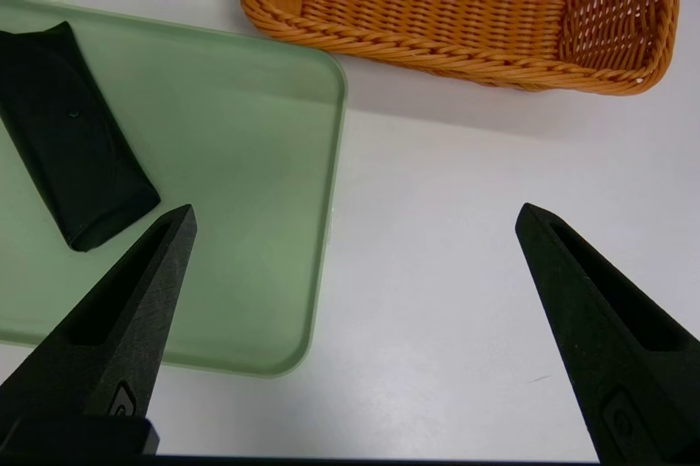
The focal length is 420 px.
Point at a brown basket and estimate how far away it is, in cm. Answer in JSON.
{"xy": [590, 46], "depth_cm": 33.6}
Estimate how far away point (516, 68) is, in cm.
27.9
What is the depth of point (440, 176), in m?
0.36
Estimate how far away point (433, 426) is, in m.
0.35
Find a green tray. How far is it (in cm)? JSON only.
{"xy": [224, 99], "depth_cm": 35.2}
